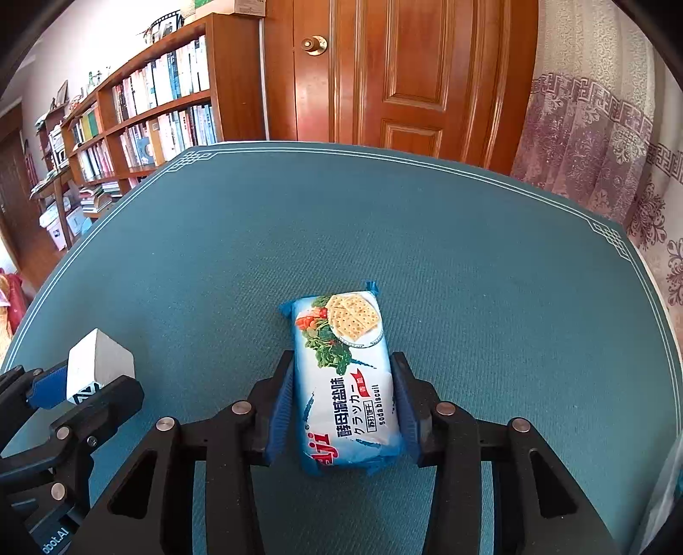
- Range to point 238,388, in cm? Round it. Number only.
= 12
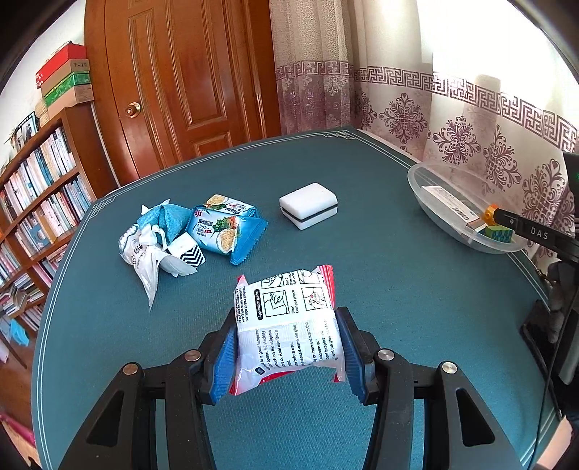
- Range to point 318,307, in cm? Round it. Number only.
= 10
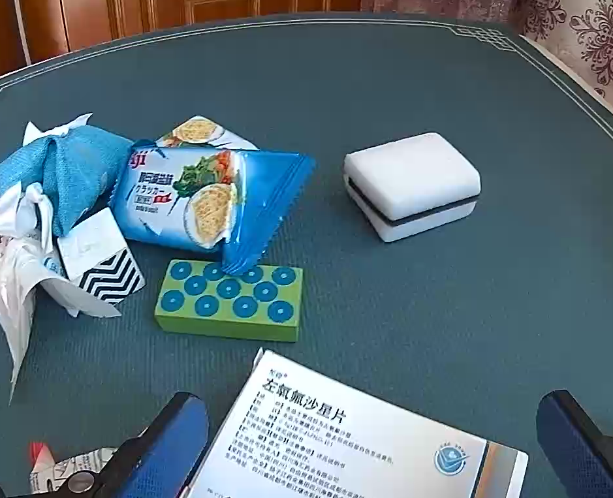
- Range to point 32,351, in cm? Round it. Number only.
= 16
